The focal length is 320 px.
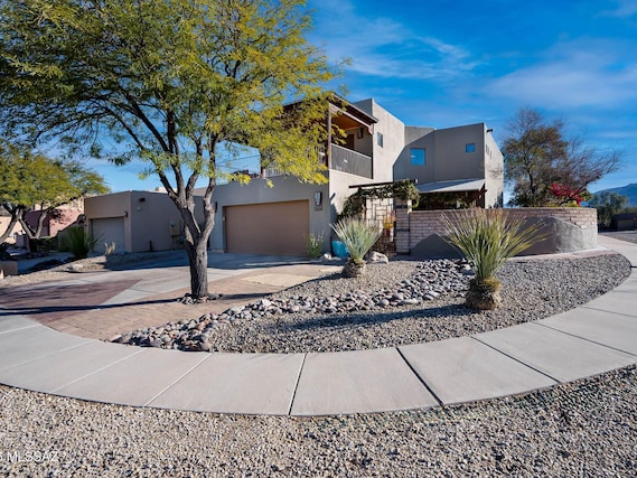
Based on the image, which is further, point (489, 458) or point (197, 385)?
point (197, 385)

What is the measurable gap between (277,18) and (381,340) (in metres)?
6.47

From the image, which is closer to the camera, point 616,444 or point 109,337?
point 616,444

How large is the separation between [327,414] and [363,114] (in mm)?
14063

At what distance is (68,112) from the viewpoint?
6.25 m

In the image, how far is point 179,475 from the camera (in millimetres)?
2089

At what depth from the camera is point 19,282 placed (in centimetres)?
1017

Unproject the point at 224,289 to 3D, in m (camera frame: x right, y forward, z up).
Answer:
(-2.32, 7.94, -1.24)

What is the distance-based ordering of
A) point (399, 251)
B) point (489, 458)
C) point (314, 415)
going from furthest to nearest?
point (399, 251), point (314, 415), point (489, 458)

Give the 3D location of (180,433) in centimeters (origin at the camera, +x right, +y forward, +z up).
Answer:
(-107, 250, -151)

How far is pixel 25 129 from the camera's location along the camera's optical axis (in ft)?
20.7

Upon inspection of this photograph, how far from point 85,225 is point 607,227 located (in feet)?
151

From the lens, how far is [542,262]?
8.17 m

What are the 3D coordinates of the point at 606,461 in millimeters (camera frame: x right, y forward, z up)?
(1816, 2017, -1406)

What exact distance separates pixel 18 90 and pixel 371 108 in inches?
576

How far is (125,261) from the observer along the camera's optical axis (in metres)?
14.4

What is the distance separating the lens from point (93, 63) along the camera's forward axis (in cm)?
540

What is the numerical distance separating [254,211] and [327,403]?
12.9 meters

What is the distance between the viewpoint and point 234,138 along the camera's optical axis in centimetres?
725

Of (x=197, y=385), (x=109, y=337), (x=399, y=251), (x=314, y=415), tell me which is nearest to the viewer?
(x=314, y=415)

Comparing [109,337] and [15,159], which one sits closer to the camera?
[109,337]

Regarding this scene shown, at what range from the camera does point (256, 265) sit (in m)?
11.5

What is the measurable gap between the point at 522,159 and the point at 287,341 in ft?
73.2
